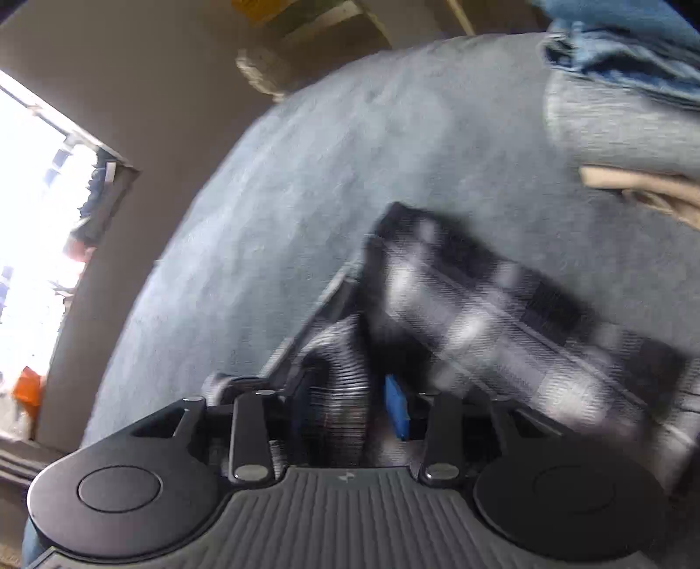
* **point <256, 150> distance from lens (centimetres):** 44.3
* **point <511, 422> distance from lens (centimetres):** 6.8
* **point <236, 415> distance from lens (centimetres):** 7.5
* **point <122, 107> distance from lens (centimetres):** 77.2
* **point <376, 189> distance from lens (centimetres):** 22.7
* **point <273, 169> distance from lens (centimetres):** 36.2
